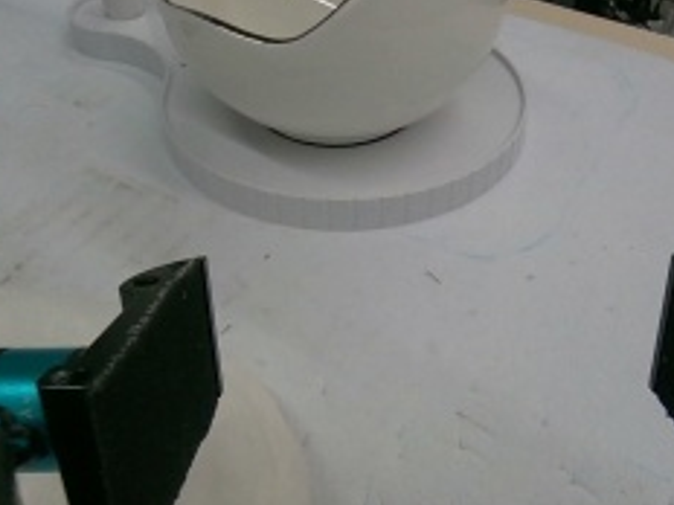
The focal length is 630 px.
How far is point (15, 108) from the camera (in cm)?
29.9
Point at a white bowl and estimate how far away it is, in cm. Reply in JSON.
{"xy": [332, 59], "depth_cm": 20.5}
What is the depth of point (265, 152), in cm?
25.9
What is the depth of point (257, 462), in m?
0.182
